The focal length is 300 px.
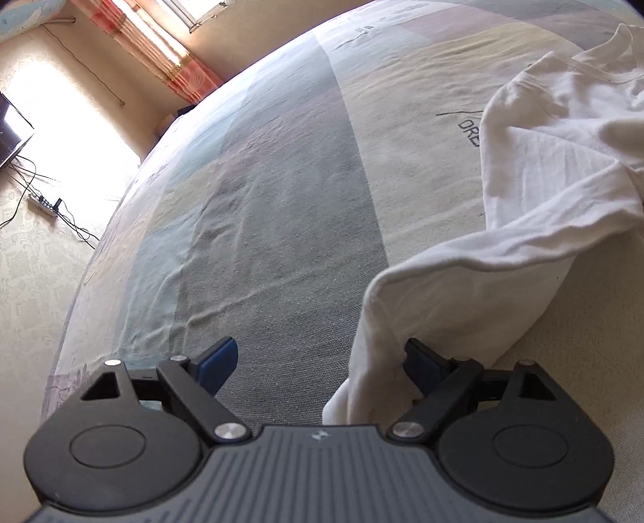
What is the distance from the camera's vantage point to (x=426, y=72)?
30.9 cm

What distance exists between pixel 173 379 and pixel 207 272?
0.238 meters

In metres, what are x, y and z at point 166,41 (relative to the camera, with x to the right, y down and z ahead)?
(-1.129, -1.633, 1.555)

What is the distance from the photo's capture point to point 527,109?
0.626 ft

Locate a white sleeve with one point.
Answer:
[465, 293]

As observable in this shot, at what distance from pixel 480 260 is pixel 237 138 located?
1.630ft

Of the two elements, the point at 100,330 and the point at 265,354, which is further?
the point at 100,330

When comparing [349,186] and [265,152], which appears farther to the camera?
[265,152]

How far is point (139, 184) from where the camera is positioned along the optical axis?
84.1 centimetres

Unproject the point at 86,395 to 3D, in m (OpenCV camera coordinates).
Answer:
(-0.067, 0.037, 0.060)

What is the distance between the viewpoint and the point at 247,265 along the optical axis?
0.883 feet

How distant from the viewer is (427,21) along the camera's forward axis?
430mm

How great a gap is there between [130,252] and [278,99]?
15.86 inches

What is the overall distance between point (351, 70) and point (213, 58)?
2112 mm

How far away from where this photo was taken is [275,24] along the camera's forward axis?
1692 mm

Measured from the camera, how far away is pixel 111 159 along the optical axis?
1549 mm

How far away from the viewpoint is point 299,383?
179mm

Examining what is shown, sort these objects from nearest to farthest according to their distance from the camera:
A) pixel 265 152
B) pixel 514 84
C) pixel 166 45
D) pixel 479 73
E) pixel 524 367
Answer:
1. pixel 524 367
2. pixel 514 84
3. pixel 479 73
4. pixel 265 152
5. pixel 166 45
